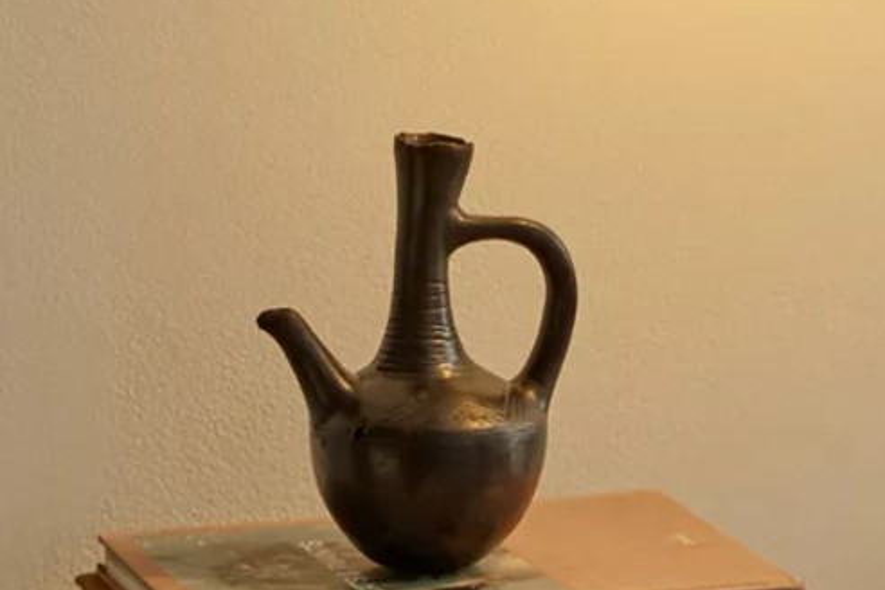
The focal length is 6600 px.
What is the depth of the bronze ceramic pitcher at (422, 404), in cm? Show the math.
Endpoints: (417, 133), (417, 577)
True size ≈ 18.6 cm
Apparent size = 577 - 133 = 444 px
Depth = focal length * true size / apparent size = 6600 * 18.6 / 444 = 276.5 cm
